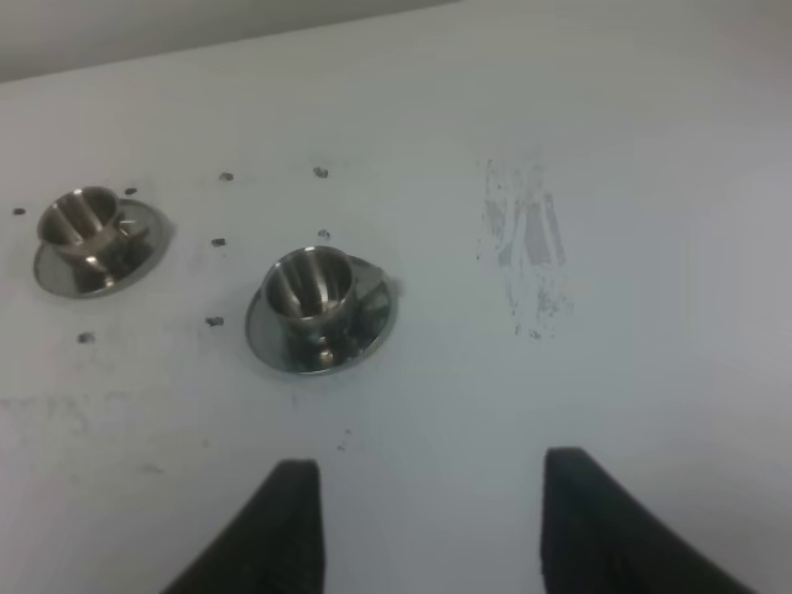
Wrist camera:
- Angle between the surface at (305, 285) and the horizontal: 52 degrees
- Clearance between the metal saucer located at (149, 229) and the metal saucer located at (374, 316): 3.7in
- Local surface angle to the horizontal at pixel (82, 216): 36 degrees
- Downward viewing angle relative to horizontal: 49 degrees
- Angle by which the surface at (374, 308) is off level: 36 degrees
